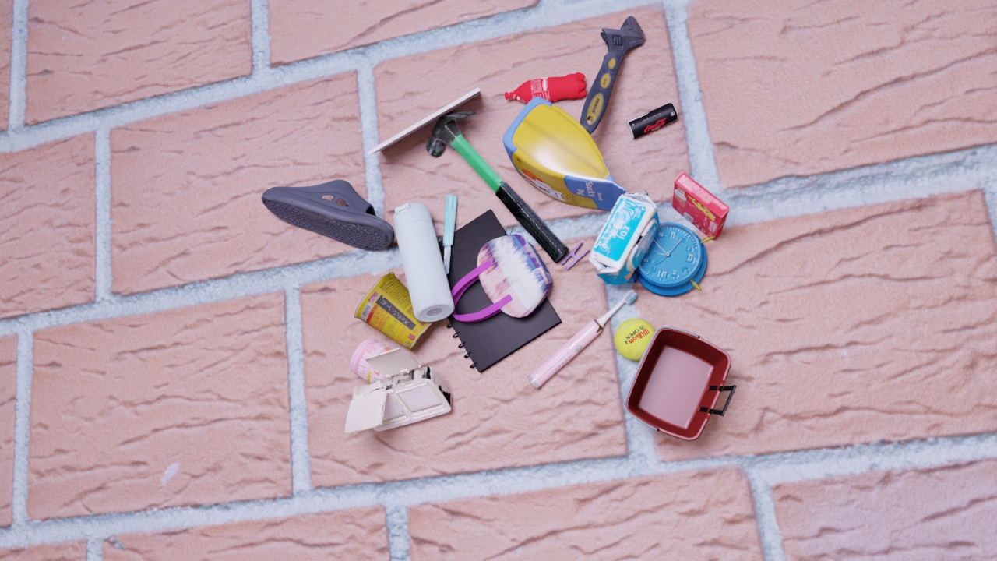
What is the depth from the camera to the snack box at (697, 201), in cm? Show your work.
Edge pixels: (673, 187), (723, 226)
Real size across the line of sight ~ 9.7 cm
Apparent size = sqrt((723 - 673)**2 + (226 - 187)**2) = 63 px
Focal length ~ 710 px
Depth = focal length * real size / apparent size = 710 * 9.7 / 63 = 109.3 cm
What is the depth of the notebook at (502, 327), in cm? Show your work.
Edge pixels: (456, 231), (527, 344)
Real size across the line of sight ~ 22.5 cm
Apparent size = sqrt((527 - 456)**2 + (344 - 231)**2) = 133 px
Depth = focal length * real size / apparent size = 710 * 22.5 / 133 = 120.1 cm
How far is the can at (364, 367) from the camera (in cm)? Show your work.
Edge pixels: (379, 340), (362, 379)
Real size across the line of sight ~ 7.1 cm
Apparent size = sqrt((379 - 362)**2 + (379 - 340)**2) = 43 px
Depth = focal length * real size / apparent size = 710 * 7.1 / 43 = 117.2 cm
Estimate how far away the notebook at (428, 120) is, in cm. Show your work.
Edge pixels: (367, 155), (480, 89)
Real size across the line of sight ~ 22.4 cm
Apparent size = sqrt((480 - 367)**2 + (155 - 89)**2) = 131 px
Depth = focal length * real size / apparent size = 710 * 22.4 / 131 = 121.4 cm
